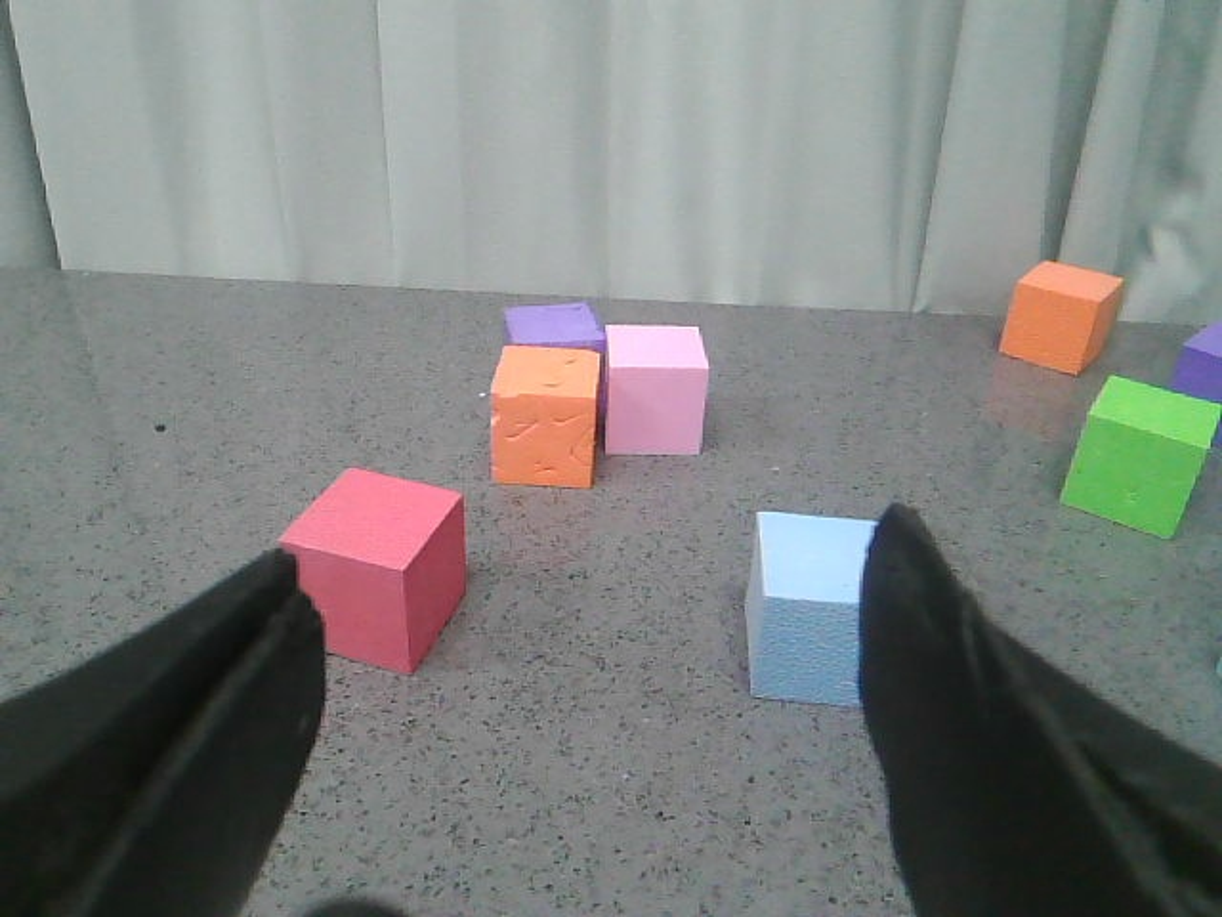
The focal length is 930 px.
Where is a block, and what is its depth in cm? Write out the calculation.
Position in the image: (379, 543)
Edges: (351, 658), (393, 477)
Span in pixels = sqrt((393 - 351)^2 + (658 - 477)^2) = 186 px
True span ≈ 8.3 cm
Depth = focal length * true span / span in pixels = 930 * 8.3 / 186 = 41.5 cm
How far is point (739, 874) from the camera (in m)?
0.34
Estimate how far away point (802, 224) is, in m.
0.77
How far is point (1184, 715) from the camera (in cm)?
41.7
